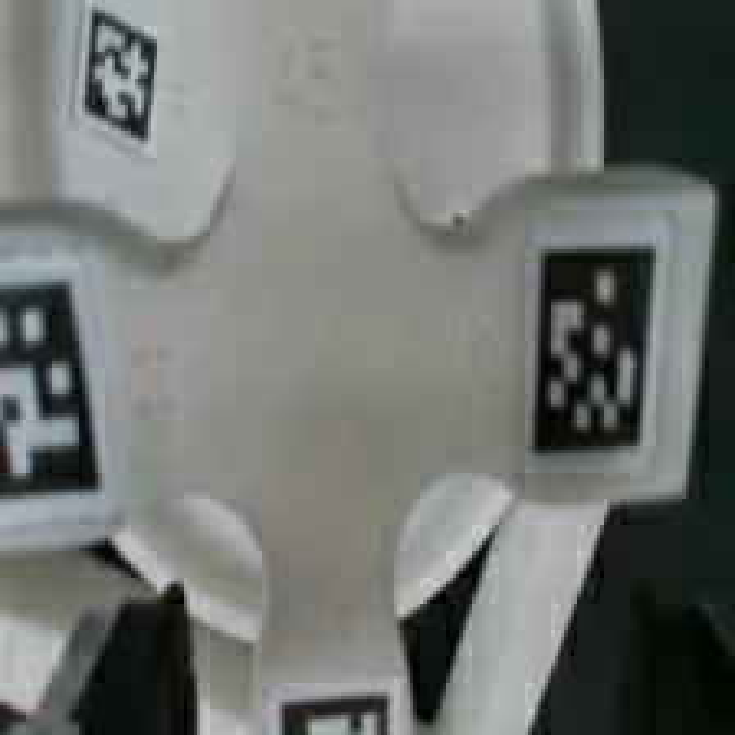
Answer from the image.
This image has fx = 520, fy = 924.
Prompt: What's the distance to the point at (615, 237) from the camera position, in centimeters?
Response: 8.4 cm

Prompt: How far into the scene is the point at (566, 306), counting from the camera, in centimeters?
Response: 8.5 cm

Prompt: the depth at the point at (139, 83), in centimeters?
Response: 17.2 cm

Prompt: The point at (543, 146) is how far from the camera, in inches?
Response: 7.6 in

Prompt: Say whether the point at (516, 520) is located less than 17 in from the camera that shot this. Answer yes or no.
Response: Yes

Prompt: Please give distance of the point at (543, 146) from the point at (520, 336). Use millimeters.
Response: 121 mm

